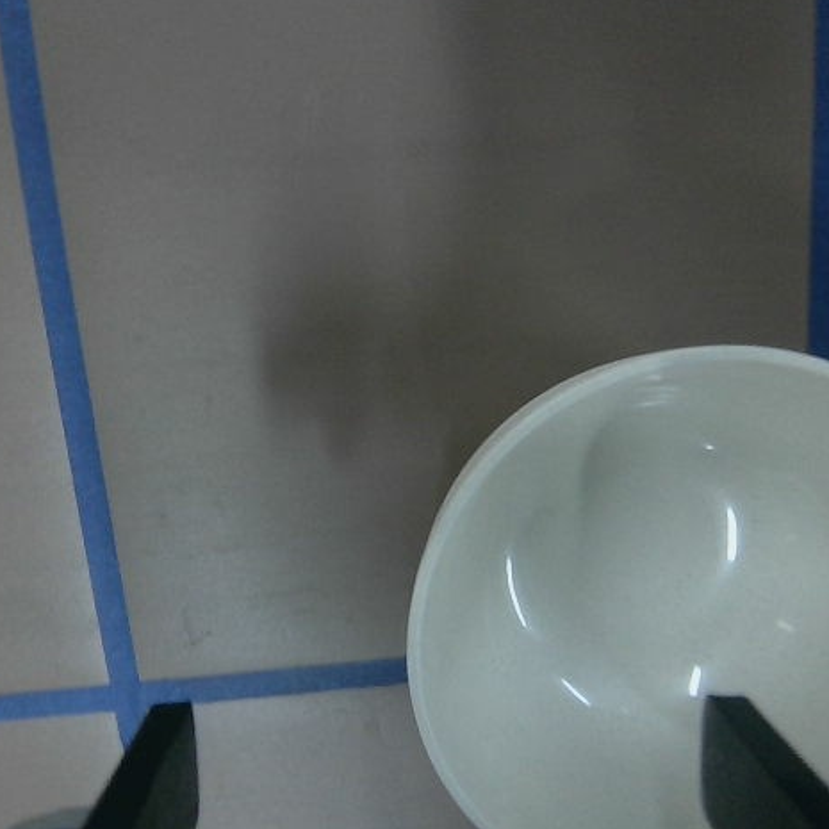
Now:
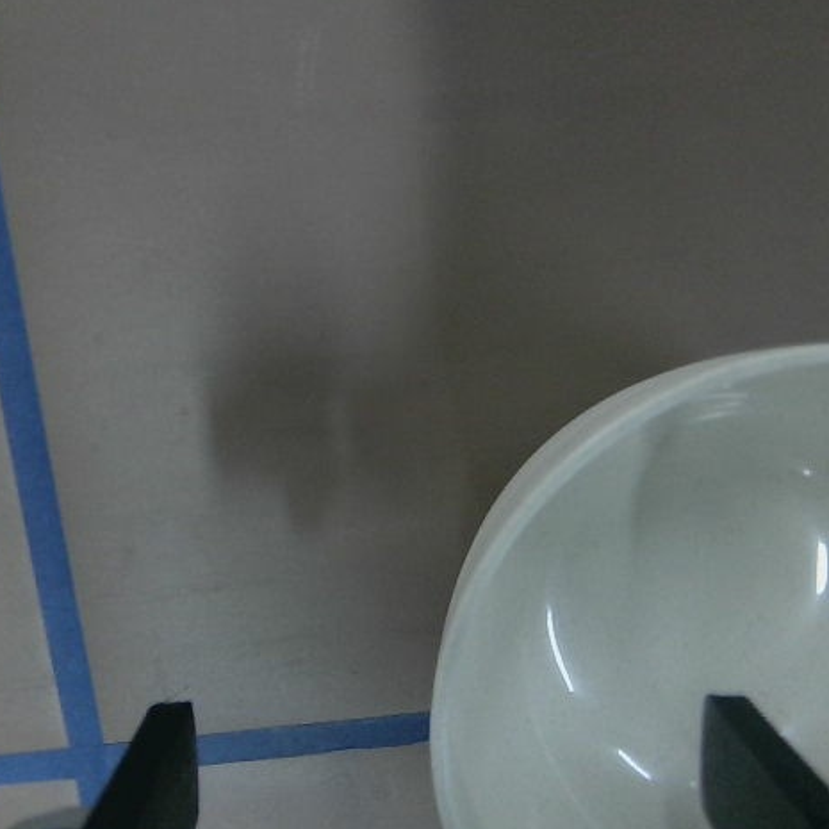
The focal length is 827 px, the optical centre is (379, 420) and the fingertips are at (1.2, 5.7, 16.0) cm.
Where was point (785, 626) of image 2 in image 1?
[709, 584]
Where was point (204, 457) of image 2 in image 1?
[226, 437]
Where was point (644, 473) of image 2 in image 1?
[590, 450]
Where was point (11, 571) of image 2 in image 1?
[63, 532]
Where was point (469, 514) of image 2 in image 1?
[443, 485]
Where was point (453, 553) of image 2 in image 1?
[430, 519]
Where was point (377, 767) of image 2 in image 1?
[368, 704]
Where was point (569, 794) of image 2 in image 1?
[527, 722]
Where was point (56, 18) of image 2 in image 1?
[107, 75]
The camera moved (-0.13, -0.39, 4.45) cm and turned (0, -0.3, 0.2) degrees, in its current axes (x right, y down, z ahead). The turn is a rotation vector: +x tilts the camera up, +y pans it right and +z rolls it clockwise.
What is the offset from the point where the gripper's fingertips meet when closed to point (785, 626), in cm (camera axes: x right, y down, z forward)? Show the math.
In image 1: (709, 584)
Lens distortion: small
With the camera's turn undone = (709, 584) rotated by (0, 0.3, -0.2) degrees = (715, 583)
Disparity in x = 715 - 785 = -70 px
Pixels from centre = 715 - 379 = 336 px
Depth = (focal length · move right - pixels from centre · move ahead) / disparity = (827 · (-0.13) - 336 · 4.45) / (-70) = (-107.51 - 1495.2) / (-70) = -1602.71 / (-70) = 22.9 cm
Right of the camera = (x - centre x) · depth / focal length = (785 - 379) · 22.9 / 827 = 11.2 cm
Down from the camera = (y - centre y) · depth / focal length = (626 - 420) · 22.9 / 827 = 5.7 cm
From the fingertips = (right, down, depth) - fingertips = (11.2, 5.7, 22.9) - (1.2, 5.7, 16.0) = (10.0, 0.0, 6.9) cm
If I closed now, would that point be between the fingertips? no
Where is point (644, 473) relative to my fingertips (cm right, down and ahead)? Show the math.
In image 1: (590, 450)
Lens distortion: small
With the camera's turn undone = (590, 450) rotated by (0, 0.3, -0.2) degrees = (595, 449)
Disparity in x = 595 - 644 = -49 px
Pixels from centre = 595 - 379 = 216 px
Depth = (focal length · move right - pixels from centre · move ahead) / disparity = (827 · (-0.13) - 216 · 4.45) / (-49) = (-107.51 - 961.2) / (-49) = -1068.71 / (-49) = 21.8 cm
Right of the camera = (x - centre x) · depth / focal length = (644 - 379) · 21.8 / 827 = 7.0 cm
Down from the camera = (y - centre y) · depth / focal length = (473 - 420) · 21.8 / 827 = 1.4 cm
From the fingertips = (right, down, depth) - fingertips = (7.0, 1.4, 21.8) - (1.2, 5.7, 16.0) = (5.8, -4.3, 5.8) cm
If I closed now, would that point be between the fingertips? no
